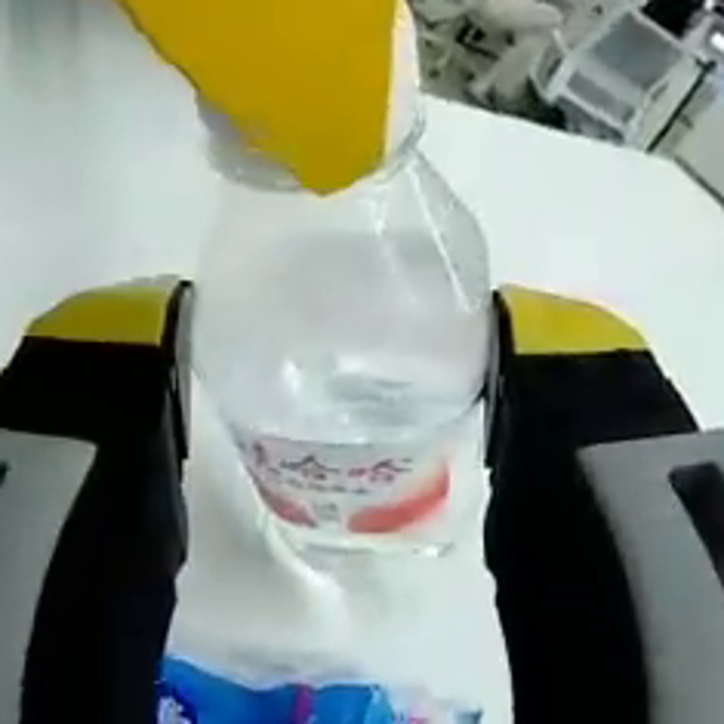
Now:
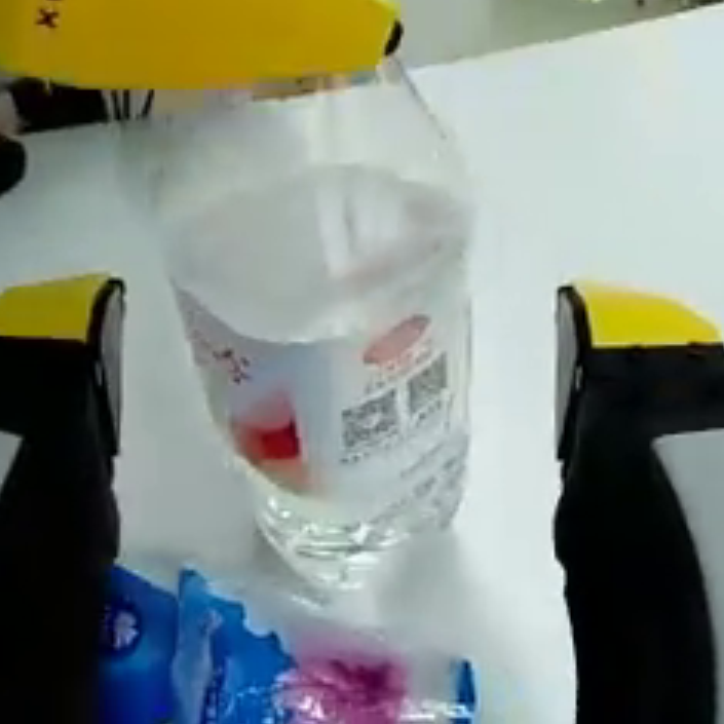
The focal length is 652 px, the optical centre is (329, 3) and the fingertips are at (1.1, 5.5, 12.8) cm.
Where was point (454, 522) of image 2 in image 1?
[422, 554]
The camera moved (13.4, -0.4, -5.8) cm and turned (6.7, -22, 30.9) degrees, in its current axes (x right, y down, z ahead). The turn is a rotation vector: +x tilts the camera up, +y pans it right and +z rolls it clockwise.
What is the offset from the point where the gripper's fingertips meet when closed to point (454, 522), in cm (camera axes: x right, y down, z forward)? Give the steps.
Same point in image 1: (422, 554)
Lens distortion: too large to triangulate
Depth by eye ≈ 14.2 cm
Right of the camera ≈ 3.6 cm
Down from the camera ≈ 15.1 cm
From the fingertips = (right, down, depth) - fingertips = (3.6, 15.1, 14.2) - (1.1, 5.5, 12.8) = (2.5, 9.6, 1.4) cm
Would the fingertips close on that exact spot? no
